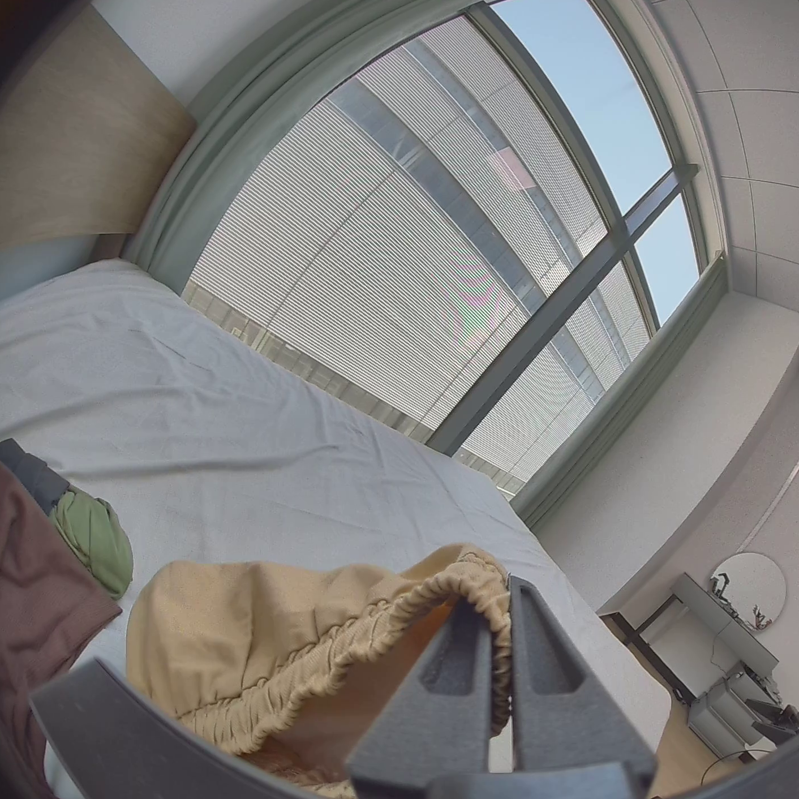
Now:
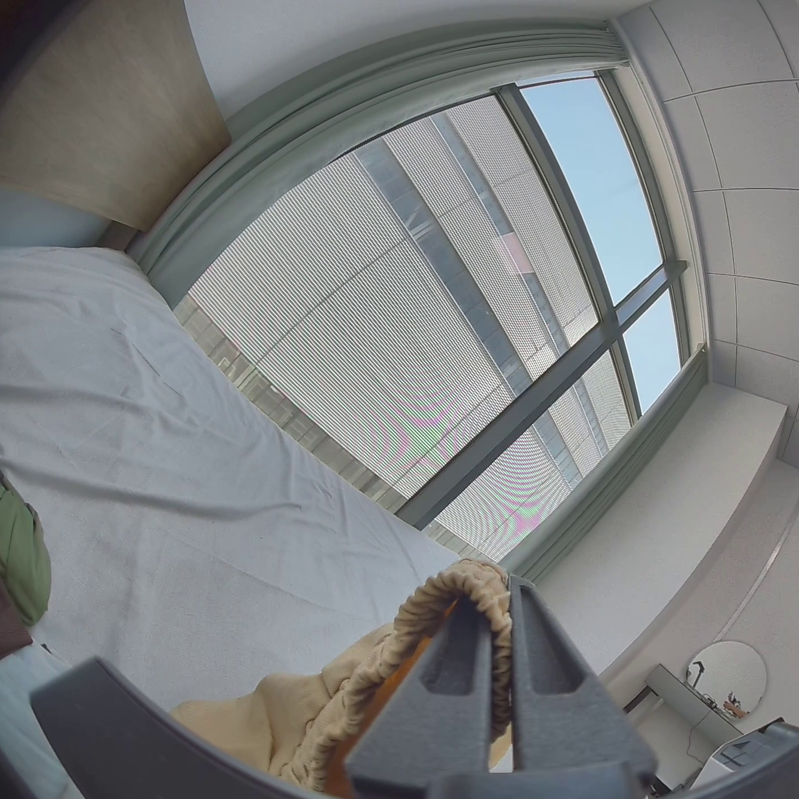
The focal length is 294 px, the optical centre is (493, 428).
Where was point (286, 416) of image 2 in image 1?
[307, 370]
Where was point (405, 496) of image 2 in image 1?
[432, 428]
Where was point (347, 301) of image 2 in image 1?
[346, 246]
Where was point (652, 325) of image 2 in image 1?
[665, 232]
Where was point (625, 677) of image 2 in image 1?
[651, 586]
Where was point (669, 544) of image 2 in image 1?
[692, 456]
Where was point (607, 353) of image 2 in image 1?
[619, 265]
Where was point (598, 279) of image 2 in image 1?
[603, 188]
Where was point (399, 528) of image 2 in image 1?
[430, 457]
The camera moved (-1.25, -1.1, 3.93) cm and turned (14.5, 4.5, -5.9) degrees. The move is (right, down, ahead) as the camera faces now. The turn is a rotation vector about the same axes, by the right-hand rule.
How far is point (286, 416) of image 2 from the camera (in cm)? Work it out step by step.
Match in image 1: (307, 370)
Lens distortion: too large to triangulate
Estimated depth ≈ 99.8 cm
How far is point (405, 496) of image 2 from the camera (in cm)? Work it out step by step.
Match in image 1: (432, 428)
Lens distortion: small
With the camera's turn undone = (432, 428) rotated by (-14.5, -4.5, 5.9) degrees = (402, 497)
Shift in x = 402 - 405 = -3 px, too small to triangulate
Estimated depth ≈ 143.8 cm
